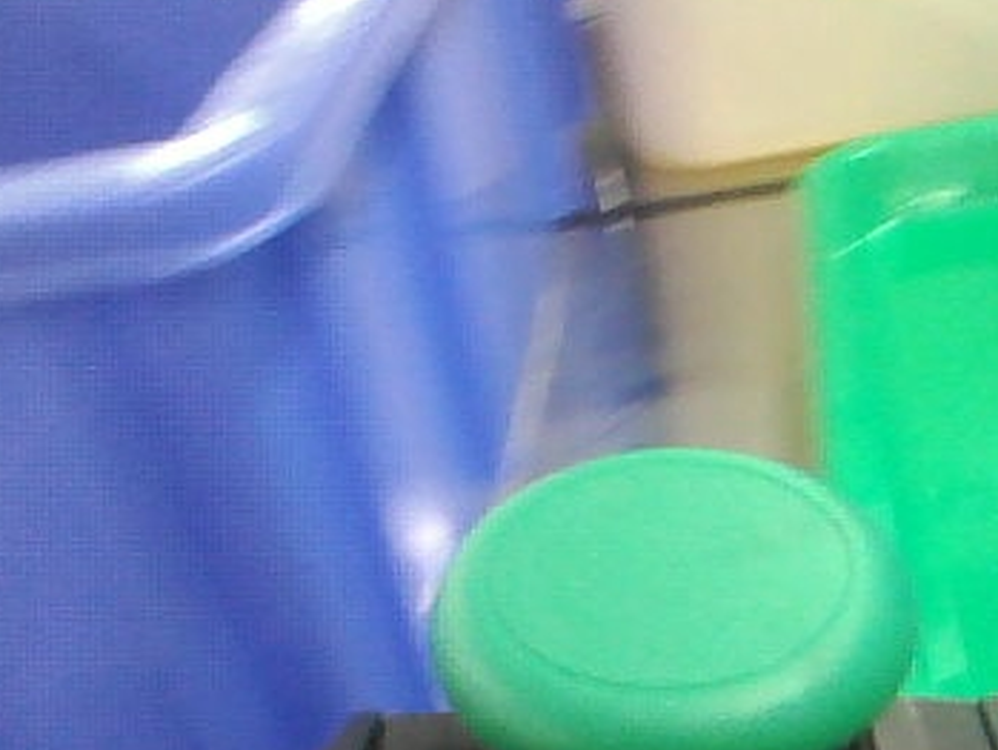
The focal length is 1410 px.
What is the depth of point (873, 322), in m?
0.479
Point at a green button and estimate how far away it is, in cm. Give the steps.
Pixel: (670, 622)
Opposite edges: (443, 679), (896, 566)
Size in pixels = √((896 − 443)² + (679 − 566)²) = 467 px
Actual size ≈ 3.3 cm
Distance = focal length × actual size ÷ size in pixels = 1410 × 3.3 ÷ 467 = 10.0 cm
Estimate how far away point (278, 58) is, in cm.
26.8
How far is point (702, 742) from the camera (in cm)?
9.2
